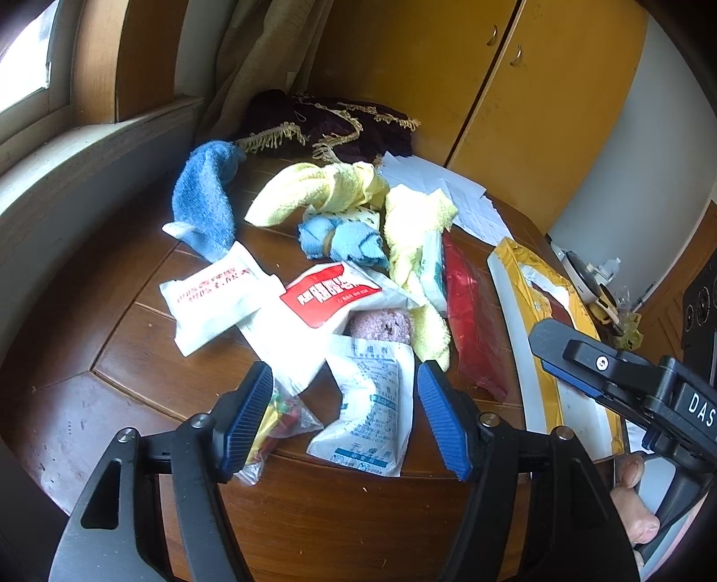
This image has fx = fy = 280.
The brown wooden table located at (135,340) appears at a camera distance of 147 mm.
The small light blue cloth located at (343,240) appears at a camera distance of 221 mm.
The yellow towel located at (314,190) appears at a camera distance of 223 mm.
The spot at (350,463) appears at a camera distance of 130 mm.
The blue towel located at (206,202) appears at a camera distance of 227 mm.
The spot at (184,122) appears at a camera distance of 272 mm.
